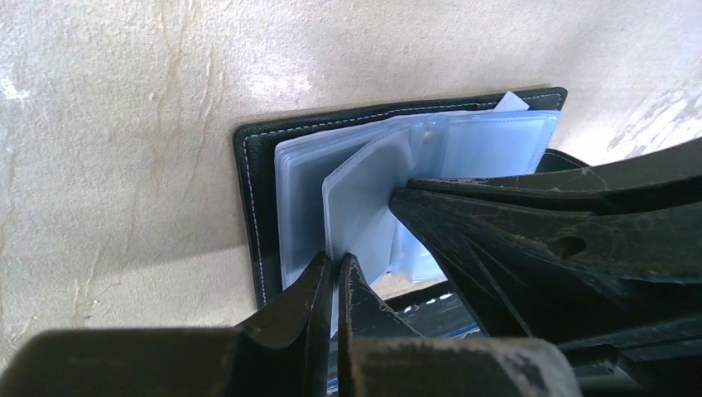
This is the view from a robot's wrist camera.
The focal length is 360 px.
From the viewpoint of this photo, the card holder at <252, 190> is 127 mm away.
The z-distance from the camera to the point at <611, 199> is 101 mm.
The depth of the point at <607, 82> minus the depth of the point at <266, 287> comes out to 38 mm.
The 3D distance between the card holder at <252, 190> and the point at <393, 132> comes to 57 mm.
